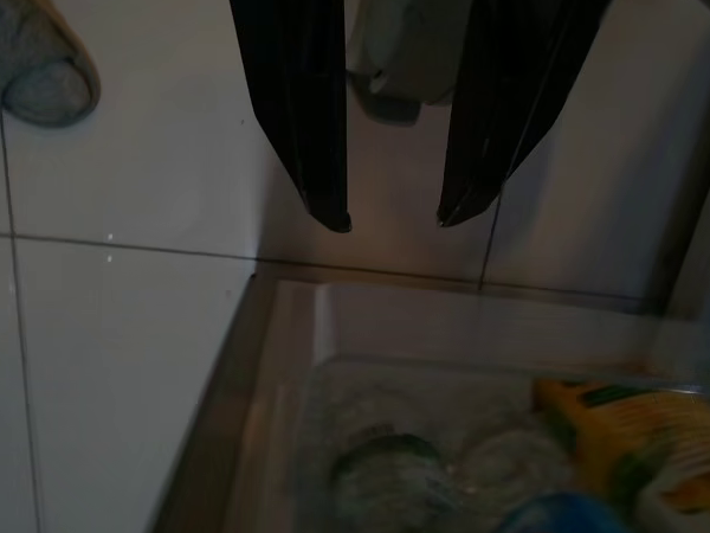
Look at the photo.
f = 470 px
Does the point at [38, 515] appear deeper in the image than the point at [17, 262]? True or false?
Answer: True
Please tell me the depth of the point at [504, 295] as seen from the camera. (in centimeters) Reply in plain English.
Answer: 63.9 cm, roughly.
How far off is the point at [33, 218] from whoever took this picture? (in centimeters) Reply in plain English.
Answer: The point at [33, 218] sits about 52.0 cm away.
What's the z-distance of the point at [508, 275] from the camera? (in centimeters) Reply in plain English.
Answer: Around 62.8 cm.
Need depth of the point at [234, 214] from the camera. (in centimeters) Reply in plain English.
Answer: Somewhere near 53.8 cm.
